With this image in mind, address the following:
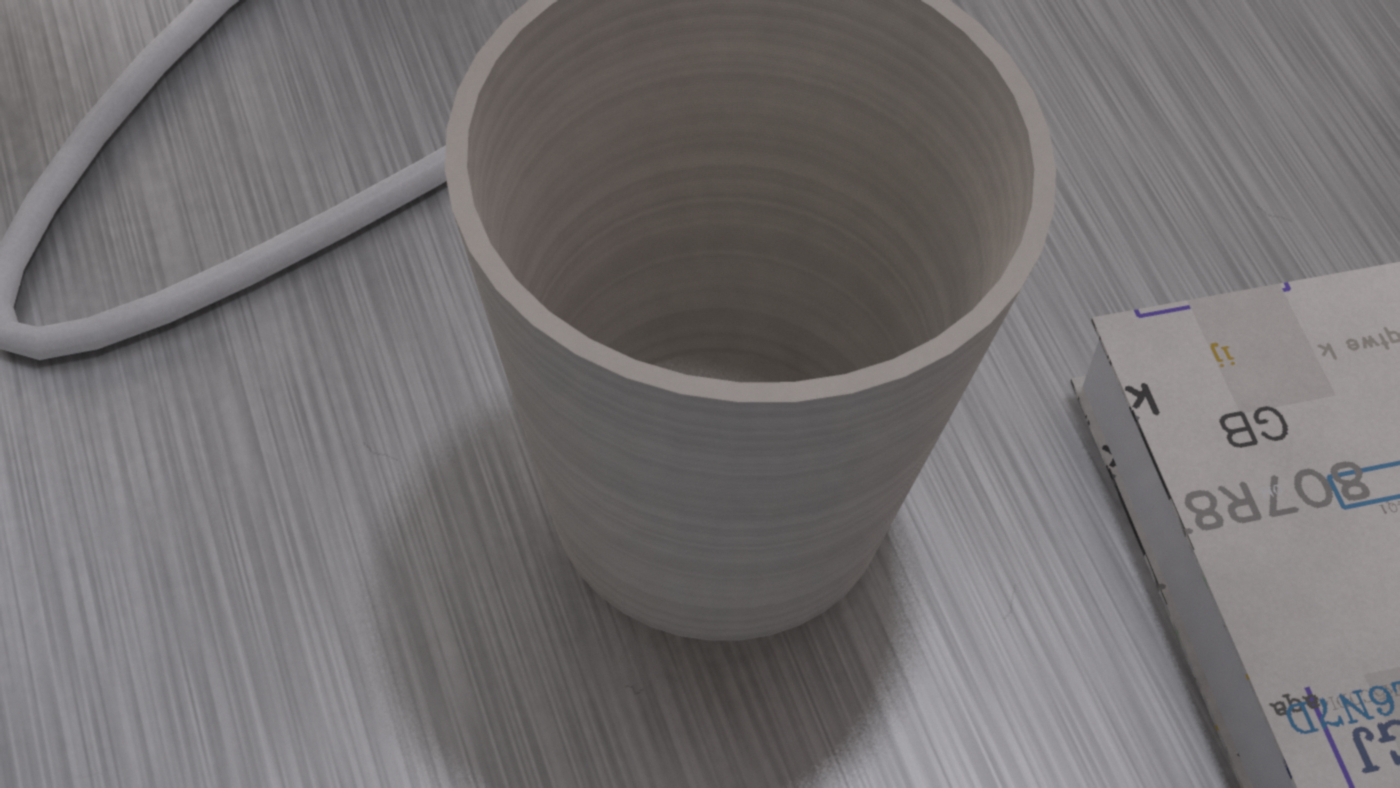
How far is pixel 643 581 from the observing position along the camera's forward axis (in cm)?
31.7

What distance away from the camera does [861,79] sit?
12.18 inches

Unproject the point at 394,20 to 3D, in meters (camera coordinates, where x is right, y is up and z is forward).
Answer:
(-0.062, 0.076, 0.410)

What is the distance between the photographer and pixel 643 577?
315 mm

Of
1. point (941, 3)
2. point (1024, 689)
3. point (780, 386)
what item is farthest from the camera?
point (1024, 689)

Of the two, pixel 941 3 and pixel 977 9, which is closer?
pixel 941 3

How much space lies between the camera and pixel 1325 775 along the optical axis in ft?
0.995

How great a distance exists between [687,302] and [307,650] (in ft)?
0.288

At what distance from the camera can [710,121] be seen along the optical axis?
0.322 meters

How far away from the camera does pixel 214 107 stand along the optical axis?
395mm

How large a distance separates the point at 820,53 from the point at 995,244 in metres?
0.043

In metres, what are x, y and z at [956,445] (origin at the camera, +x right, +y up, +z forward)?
(0.046, -0.009, 0.357)

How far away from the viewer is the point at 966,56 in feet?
0.957

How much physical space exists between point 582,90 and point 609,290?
4.4 centimetres

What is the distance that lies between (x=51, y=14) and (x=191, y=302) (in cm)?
8.4

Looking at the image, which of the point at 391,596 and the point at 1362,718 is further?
the point at 391,596

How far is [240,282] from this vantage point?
366mm
